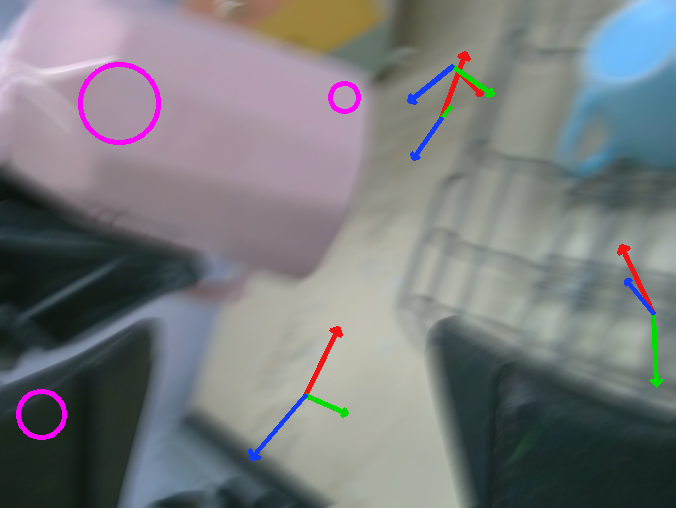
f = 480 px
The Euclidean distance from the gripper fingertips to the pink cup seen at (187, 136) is 6.8 centimetres.
